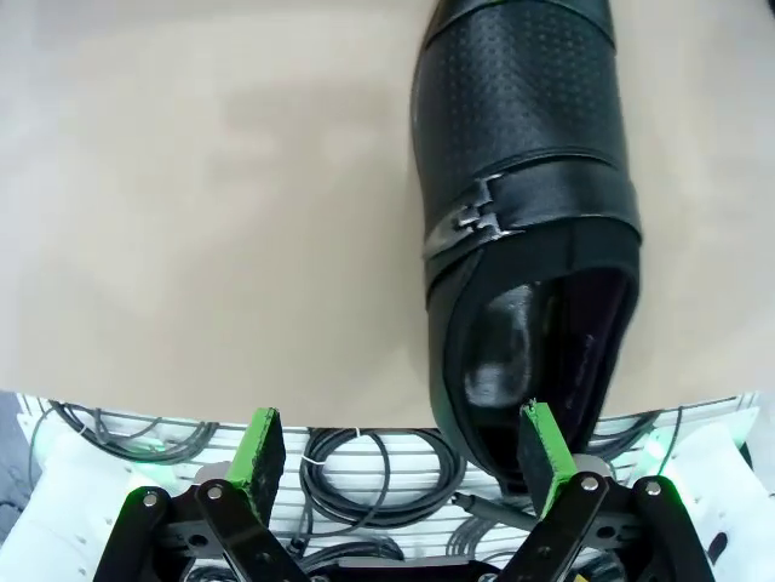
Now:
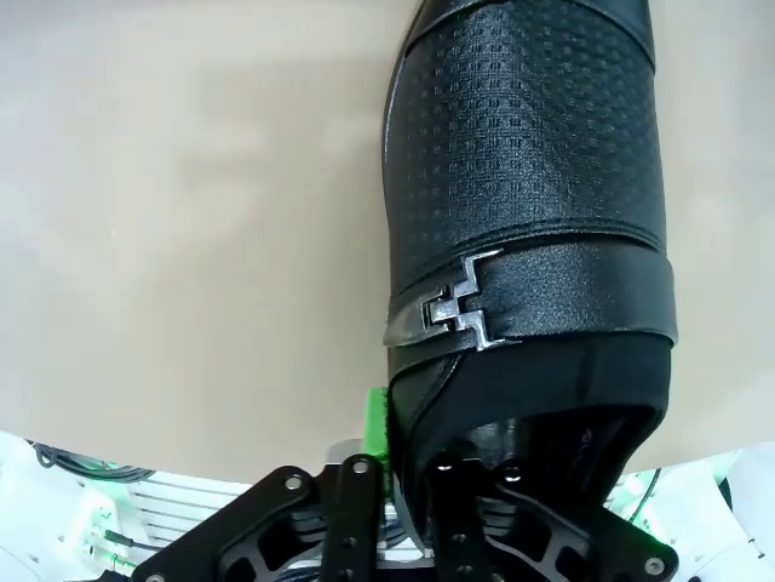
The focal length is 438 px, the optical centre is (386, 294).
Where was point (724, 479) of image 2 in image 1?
[744, 444]
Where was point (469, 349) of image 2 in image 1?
[488, 242]
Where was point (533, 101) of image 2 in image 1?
[520, 73]
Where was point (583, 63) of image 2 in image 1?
[554, 45]
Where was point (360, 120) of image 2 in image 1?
[393, 101]
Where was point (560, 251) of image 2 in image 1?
[546, 168]
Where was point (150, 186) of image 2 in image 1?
[226, 158]
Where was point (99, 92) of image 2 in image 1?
[179, 85]
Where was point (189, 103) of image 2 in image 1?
[258, 92]
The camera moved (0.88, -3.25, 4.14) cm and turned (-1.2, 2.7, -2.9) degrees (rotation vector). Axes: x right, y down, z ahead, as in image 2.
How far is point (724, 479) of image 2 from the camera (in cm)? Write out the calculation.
Match in image 1: (744, 444)
Lens distortion: too large to triangulate
Estimated depth ≈ 48.5 cm
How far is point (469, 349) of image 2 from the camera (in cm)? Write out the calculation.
Match in image 1: (488, 242)
Lens distortion: small
Without the rotation = (488, 242) rotated by (1.2, -2.7, 2.9) degrees = (469, 238)
Shift in y = 238 - 349 = -111 px
Pixels from centre = 238 - 294 = -56 px
Depth = (focal length * move down - pixels from centre * move ahead) / shift = (438 * (-3.25) - (-56) * 4.14) / (-111) = (-1423.5 - (-231.84)) / (-111) = -1191.66 / (-111) = 10.7 cm
